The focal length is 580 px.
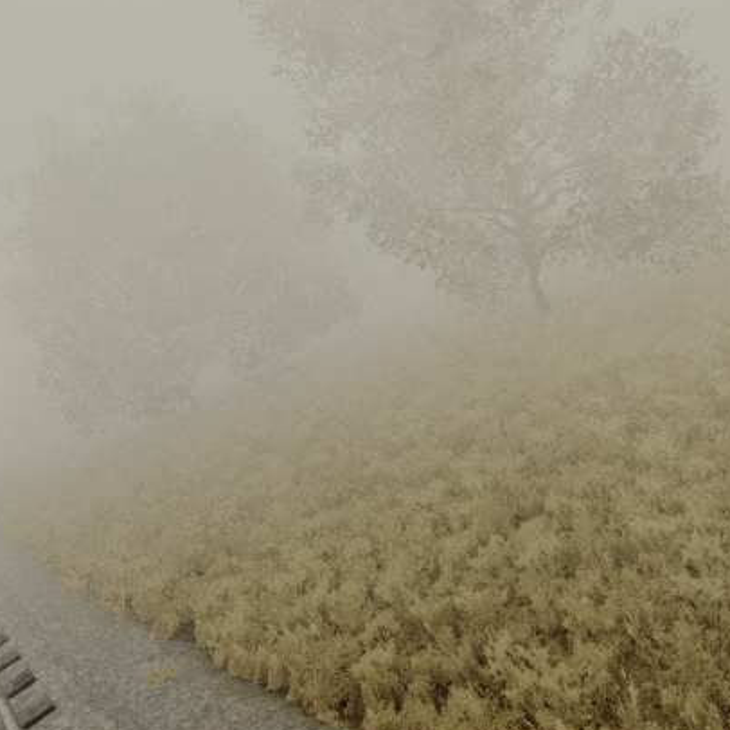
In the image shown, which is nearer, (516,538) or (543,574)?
(543,574)

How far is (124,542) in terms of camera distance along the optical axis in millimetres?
14336

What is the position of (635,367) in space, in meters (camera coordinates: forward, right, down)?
(13.06, 5.83, 0.05)

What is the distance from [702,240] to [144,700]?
17.0 metres

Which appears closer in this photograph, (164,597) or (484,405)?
(164,597)

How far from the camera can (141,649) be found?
820 centimetres

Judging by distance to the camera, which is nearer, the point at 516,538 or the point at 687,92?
the point at 516,538

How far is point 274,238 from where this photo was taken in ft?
113

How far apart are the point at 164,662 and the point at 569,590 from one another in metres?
5.27

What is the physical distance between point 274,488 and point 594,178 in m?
15.1

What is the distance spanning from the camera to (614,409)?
10468 mm

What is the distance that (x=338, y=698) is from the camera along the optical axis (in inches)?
242

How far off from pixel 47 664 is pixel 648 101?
63.5 ft

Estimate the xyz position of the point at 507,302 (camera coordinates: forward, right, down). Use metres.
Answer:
(26.90, 6.42, -2.86)

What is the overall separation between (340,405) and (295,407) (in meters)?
4.51

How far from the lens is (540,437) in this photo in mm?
10487

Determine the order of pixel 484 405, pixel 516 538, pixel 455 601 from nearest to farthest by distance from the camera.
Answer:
pixel 455 601
pixel 516 538
pixel 484 405

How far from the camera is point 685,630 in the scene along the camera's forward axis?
16.5 feet

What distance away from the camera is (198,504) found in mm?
14368

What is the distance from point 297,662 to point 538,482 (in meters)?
4.57

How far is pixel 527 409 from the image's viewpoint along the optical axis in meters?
12.5

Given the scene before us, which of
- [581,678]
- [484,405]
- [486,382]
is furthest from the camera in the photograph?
[486,382]

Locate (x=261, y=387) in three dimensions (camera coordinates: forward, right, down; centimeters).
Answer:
(3173, -587, 124)
